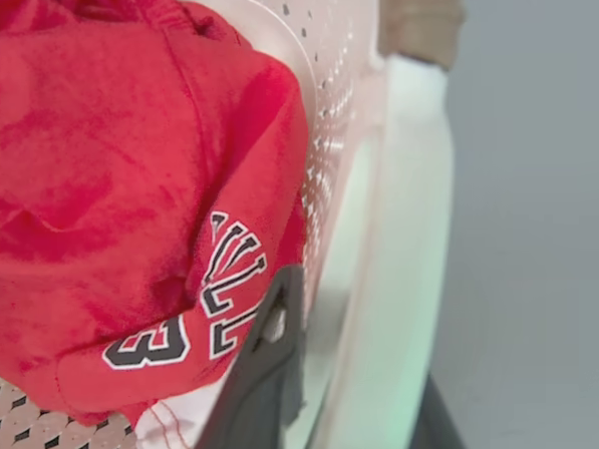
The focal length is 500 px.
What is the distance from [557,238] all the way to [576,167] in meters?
0.06

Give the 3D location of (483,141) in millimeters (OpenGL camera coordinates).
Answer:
(135, 61, -364)

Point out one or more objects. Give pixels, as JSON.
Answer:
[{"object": "red garment", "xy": [61, 145]}]

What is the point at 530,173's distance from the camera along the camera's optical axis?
36.5 cm

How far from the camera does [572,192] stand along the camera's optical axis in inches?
14.27

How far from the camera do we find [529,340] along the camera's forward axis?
1.027ft

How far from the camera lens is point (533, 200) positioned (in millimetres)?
354

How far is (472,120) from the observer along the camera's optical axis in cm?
36.3

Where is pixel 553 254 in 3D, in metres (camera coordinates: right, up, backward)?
(0.175, -0.020, -0.335)

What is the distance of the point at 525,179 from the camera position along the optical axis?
362mm

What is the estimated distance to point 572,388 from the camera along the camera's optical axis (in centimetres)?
31.9

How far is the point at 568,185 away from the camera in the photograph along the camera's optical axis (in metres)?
0.36
